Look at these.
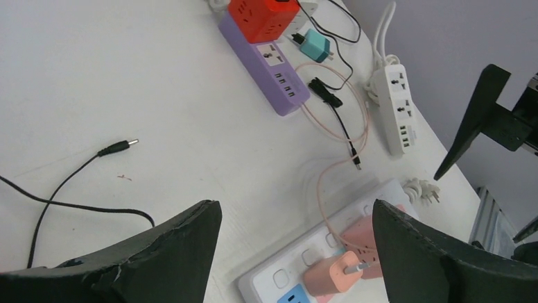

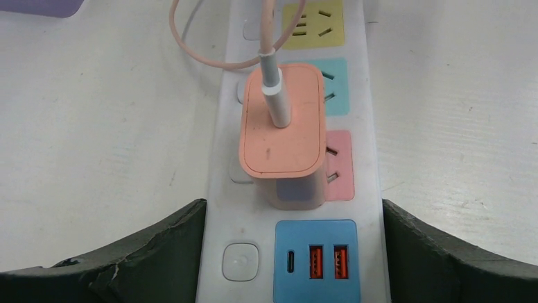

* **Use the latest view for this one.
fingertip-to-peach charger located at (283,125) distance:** 5.5 centimeters
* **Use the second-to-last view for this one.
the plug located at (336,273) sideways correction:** Right: 3.7 centimeters
